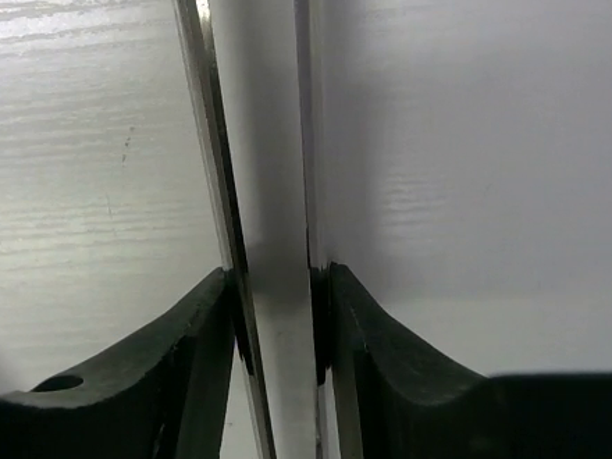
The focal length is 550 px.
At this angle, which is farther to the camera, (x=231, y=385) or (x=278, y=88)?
(x=231, y=385)

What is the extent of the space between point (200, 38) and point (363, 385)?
0.087 m

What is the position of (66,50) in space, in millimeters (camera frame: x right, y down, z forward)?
(-56, -42, 125)

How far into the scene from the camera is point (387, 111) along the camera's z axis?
133mm

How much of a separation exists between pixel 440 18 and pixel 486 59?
0.049ft

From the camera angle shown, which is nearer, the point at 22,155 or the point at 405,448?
the point at 405,448

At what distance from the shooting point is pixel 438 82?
130 millimetres

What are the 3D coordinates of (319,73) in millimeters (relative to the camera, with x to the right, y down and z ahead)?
(3, -37, 128)

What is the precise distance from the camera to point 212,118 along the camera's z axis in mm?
133

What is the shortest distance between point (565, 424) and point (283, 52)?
109 mm

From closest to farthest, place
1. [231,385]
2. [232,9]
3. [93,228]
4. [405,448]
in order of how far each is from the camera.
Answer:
[405,448], [232,9], [93,228], [231,385]

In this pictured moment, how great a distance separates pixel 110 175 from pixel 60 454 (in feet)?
0.326

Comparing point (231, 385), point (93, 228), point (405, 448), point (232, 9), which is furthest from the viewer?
point (231, 385)

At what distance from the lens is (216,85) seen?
5.08 inches

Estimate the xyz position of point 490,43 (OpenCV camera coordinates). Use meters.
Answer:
(0.043, -0.043, 0.126)

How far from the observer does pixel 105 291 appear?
0.503 feet

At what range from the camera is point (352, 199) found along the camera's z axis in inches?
5.62

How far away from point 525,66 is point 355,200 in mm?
52

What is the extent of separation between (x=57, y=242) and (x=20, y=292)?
0.81 inches

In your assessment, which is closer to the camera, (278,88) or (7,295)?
(278,88)

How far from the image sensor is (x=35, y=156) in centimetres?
13.6

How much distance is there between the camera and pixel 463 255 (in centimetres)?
15.0

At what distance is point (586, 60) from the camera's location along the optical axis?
0.421 feet
